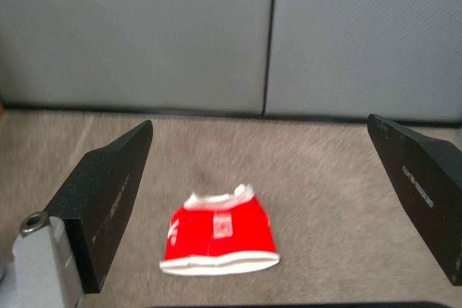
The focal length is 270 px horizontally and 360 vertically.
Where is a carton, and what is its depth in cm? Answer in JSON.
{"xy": [219, 238], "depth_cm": 39.8}
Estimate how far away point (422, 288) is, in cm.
39.3
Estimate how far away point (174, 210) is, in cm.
44.9
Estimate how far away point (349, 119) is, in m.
0.612
